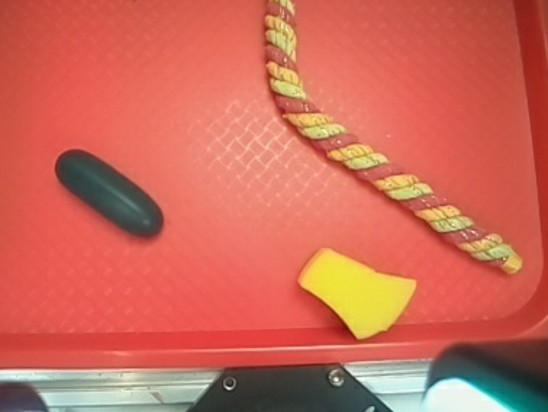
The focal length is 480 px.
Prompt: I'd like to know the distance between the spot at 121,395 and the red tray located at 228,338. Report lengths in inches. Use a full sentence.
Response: The straight-line distance between the spot at 121,395 and the red tray located at 228,338 is 2.9 inches.

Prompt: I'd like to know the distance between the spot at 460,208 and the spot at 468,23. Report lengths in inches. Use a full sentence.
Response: The straight-line distance between the spot at 460,208 and the spot at 468,23 is 4.7 inches.

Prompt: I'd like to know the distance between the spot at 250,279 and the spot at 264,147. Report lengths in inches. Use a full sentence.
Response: The straight-line distance between the spot at 250,279 and the spot at 264,147 is 3.2 inches.

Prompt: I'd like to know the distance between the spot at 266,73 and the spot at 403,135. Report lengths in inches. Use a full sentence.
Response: The straight-line distance between the spot at 266,73 and the spot at 403,135 is 3.7 inches.

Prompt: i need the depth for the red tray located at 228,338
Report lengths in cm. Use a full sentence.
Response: The red tray located at 228,338 lies at roughly 27.4 centimetres from the camera.

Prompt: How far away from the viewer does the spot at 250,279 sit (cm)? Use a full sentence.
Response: From the viewpoint of this photo, the spot at 250,279 is 28.4 centimetres away.

